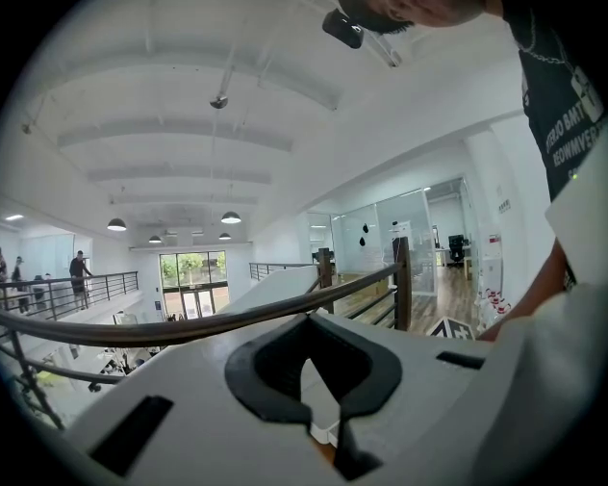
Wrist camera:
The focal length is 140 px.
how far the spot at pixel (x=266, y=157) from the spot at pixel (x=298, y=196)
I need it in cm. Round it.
165 centimeters
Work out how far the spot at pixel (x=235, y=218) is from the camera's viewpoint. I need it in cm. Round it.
375 centimeters
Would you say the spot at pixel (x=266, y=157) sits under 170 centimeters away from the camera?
Nope
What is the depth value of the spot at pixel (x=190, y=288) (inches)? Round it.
233 inches
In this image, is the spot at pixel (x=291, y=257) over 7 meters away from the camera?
Nope
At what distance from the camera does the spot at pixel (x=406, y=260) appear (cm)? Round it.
151 centimeters
